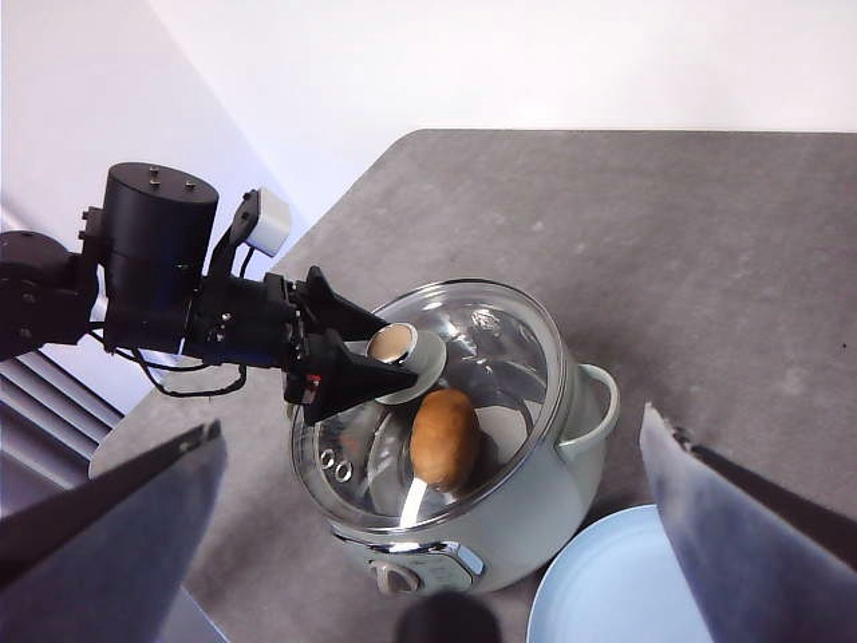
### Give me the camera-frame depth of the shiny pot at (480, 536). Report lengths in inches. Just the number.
16.6

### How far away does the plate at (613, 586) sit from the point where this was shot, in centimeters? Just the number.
45.7

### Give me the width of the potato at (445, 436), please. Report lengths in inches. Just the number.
2.2

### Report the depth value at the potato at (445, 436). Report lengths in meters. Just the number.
0.483

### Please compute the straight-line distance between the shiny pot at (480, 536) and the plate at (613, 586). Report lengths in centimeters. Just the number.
11.9

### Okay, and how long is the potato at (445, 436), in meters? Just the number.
0.087

